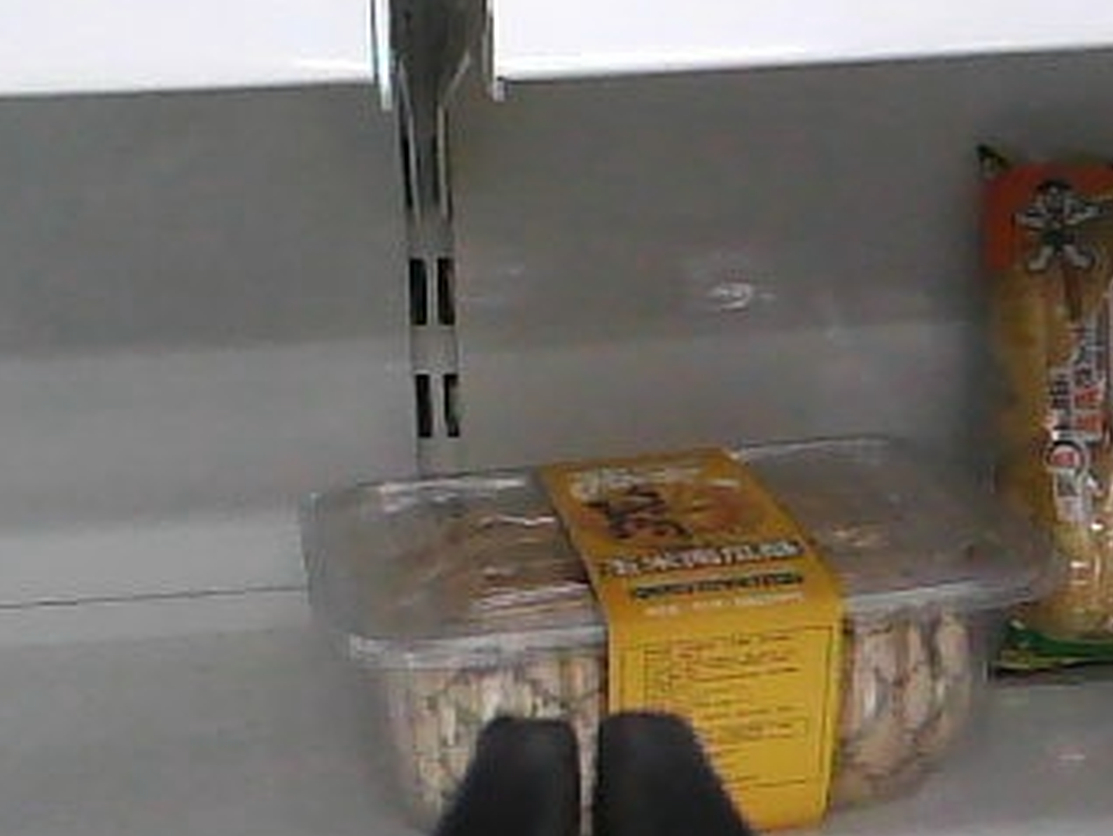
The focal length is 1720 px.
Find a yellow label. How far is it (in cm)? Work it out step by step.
Position in the image: (715, 596)
Endpoints: (612, 664), (840, 596)
Span in pixels = sqrt((840 - 612)^2 + (664 - 596)^2) = 238 px
Physical span ≈ 7.3 cm
Depth = focal length * physical span / span in pixels = 1720 * 7.3 / 238 = 52.8 cm
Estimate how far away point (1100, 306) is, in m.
0.67
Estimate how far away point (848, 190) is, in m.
0.71
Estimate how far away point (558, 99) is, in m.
0.68
